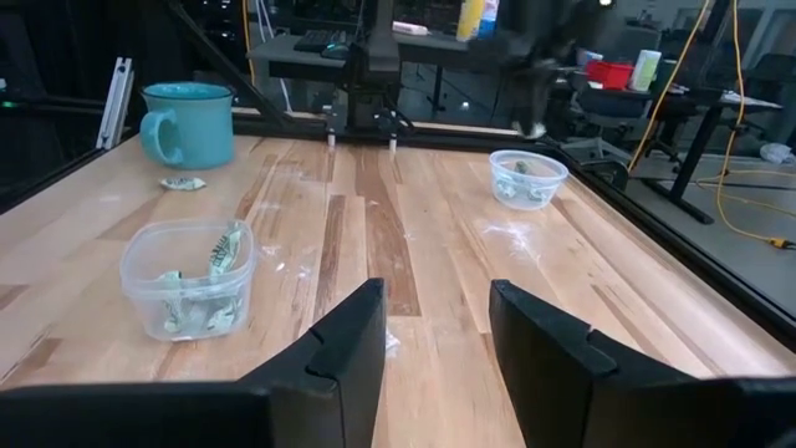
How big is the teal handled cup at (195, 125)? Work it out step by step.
Real span: about 11.1 cm
Edge pixels: (141, 125), (231, 125)
Span in pixels = 231 - 141 = 90 px
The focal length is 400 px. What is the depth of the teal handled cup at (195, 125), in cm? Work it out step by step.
Distance = focal length * real span / span in pixels = 400 * 11.1 / 90 = 49.3 cm
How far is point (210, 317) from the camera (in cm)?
28.1
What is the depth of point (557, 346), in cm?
6.8
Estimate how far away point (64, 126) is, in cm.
65.1
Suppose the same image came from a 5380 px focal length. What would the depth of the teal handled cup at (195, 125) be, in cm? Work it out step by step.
Distance = focal length * real span / span in pixels = 5380 * 11.1 / 90 = 663.5 cm
